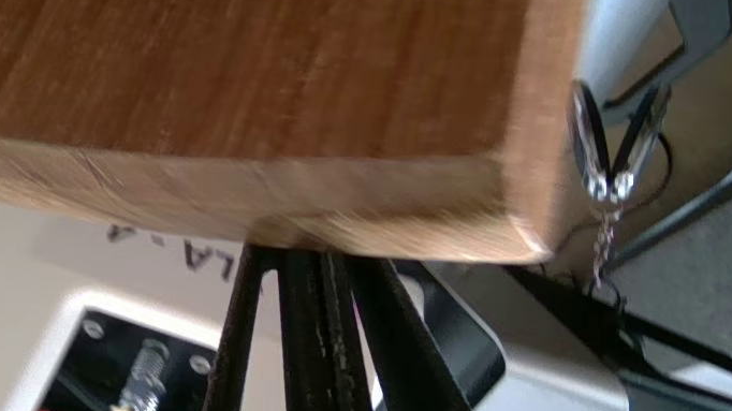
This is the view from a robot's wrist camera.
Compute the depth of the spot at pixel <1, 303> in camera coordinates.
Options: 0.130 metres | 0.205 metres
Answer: 0.205 metres
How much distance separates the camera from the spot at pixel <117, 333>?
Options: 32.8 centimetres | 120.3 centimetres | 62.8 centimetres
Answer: 32.8 centimetres
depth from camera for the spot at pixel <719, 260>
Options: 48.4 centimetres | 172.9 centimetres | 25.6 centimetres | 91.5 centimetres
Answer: 91.5 centimetres
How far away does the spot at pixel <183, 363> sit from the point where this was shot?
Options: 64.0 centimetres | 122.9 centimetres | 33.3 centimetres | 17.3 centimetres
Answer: 33.3 centimetres
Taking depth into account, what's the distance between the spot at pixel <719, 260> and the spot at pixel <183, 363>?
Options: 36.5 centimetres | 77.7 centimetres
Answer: 77.7 centimetres
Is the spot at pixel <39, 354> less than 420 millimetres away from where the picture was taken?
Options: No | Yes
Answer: Yes
